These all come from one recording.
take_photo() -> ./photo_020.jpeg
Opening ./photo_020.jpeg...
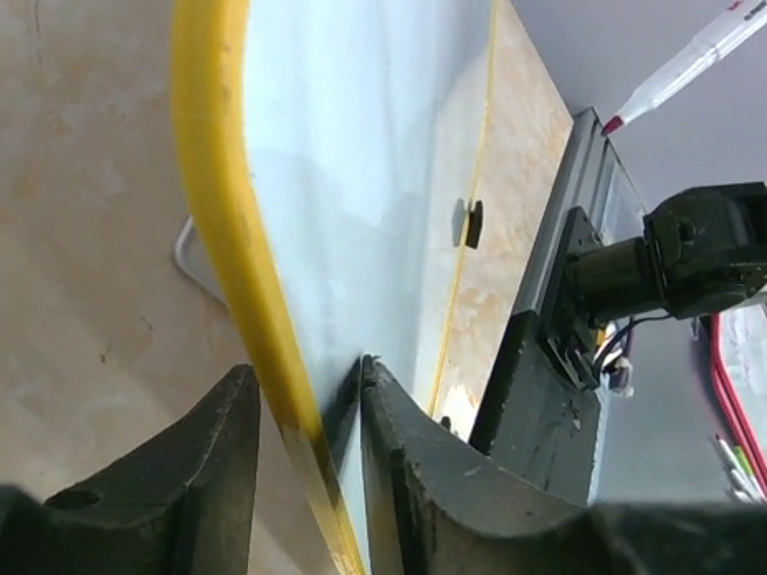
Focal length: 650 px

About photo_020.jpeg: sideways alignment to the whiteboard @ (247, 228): 0.7 cm left.
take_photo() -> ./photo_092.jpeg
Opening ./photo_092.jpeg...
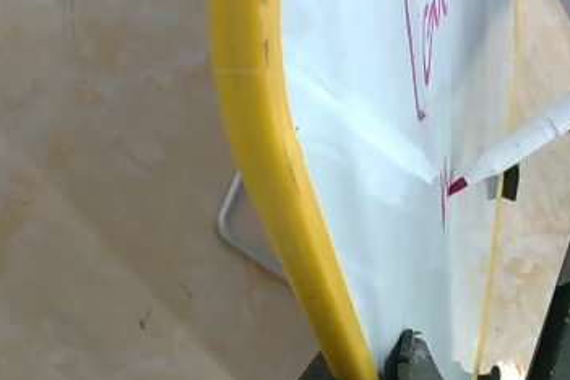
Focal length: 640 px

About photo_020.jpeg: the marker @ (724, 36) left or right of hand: Right.
